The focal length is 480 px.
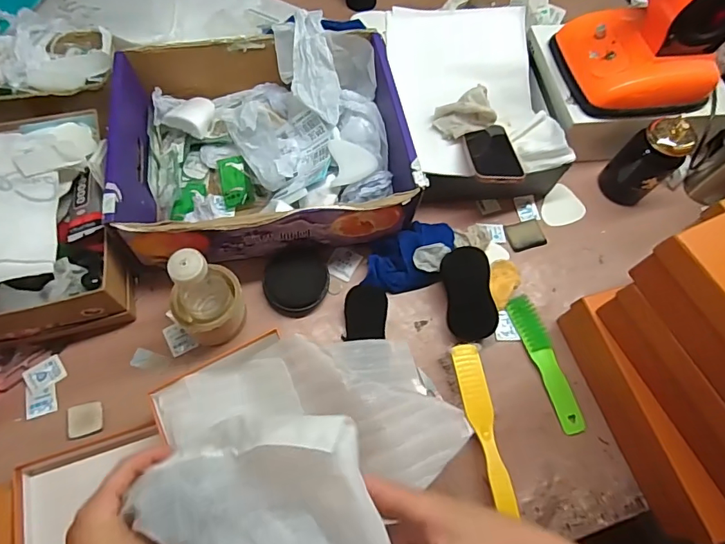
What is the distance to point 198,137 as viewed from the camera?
29.38 inches

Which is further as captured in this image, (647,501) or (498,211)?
(498,211)

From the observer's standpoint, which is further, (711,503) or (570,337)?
(570,337)

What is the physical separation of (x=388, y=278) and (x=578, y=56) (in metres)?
0.460

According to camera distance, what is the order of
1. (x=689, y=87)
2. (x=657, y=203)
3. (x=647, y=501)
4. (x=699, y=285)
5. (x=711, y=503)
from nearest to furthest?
(x=699, y=285)
(x=711, y=503)
(x=647, y=501)
(x=689, y=87)
(x=657, y=203)

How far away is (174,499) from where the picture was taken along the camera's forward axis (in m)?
0.368

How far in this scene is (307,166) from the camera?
0.734 metres

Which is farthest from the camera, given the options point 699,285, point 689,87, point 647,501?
point 689,87

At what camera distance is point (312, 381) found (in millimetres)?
566

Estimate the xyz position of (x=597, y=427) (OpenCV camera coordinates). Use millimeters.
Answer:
(310, 203, 673)

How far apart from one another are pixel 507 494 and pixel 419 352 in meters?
0.199

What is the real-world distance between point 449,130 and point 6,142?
63.8 centimetres

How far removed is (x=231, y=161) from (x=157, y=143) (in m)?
0.123

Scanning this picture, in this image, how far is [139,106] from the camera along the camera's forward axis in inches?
27.98

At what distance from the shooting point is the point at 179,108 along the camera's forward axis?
29.38 inches

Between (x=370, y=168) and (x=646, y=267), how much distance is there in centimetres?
36.7

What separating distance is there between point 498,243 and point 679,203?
0.329m

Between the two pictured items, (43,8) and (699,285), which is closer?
(699,285)

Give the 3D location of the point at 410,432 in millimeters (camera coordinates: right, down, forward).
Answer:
(49, 167, 530)

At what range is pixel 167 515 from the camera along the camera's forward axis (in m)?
0.360

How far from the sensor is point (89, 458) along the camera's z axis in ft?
2.036

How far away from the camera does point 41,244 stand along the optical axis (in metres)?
0.546

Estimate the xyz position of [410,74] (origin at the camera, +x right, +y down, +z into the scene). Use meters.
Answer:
(0.079, -0.337, 0.790)
